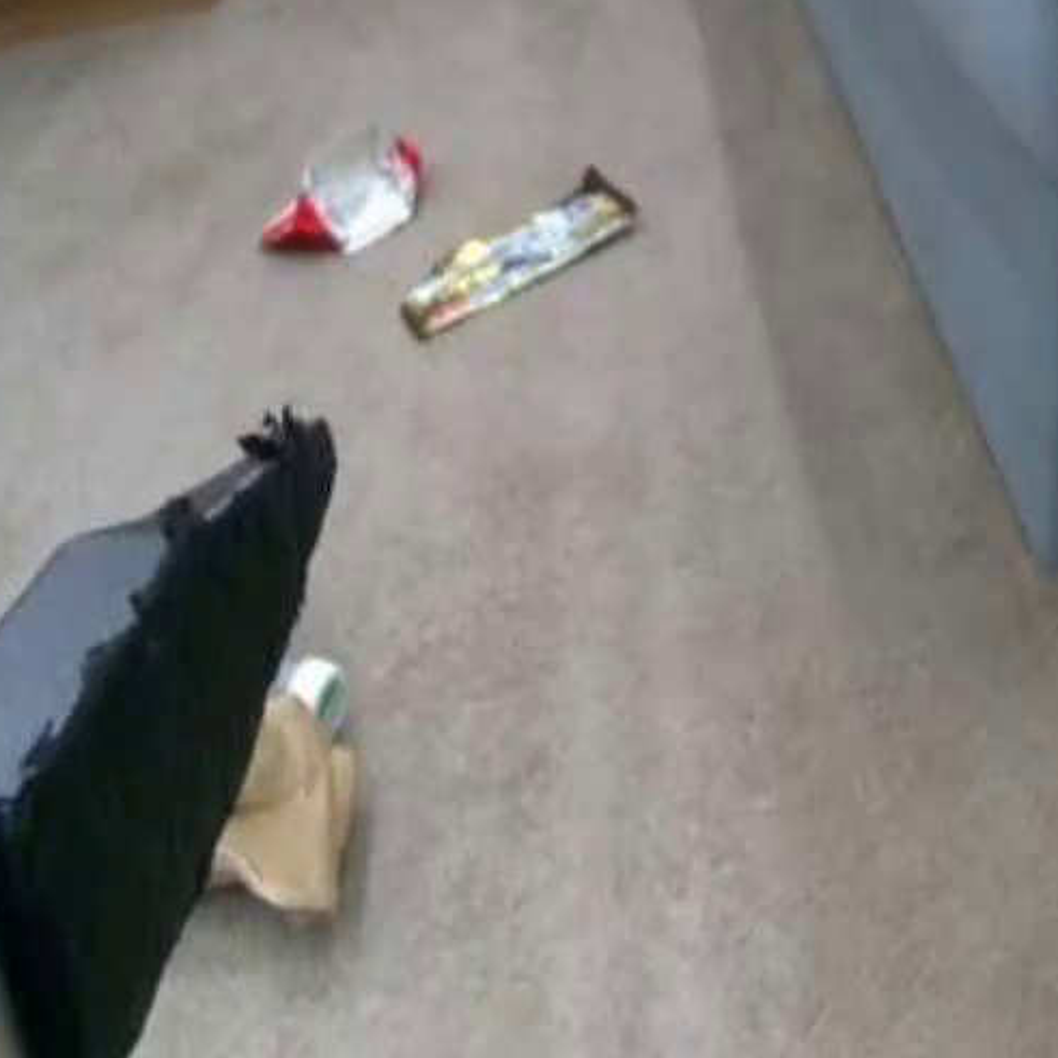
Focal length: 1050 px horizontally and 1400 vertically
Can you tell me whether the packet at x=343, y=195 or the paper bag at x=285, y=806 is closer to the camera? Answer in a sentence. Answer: In this photo, of the packet at x=343, y=195 and the paper bag at x=285, y=806, the one closer to the camera is the paper bag.
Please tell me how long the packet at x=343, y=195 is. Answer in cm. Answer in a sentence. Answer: Measured end to end, the packet at x=343, y=195 is approximately 15.9 cm.
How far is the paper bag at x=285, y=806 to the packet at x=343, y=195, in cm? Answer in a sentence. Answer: A straight line from the paper bag at x=285, y=806 to the packet at x=343, y=195 would be 57.6 cm long.
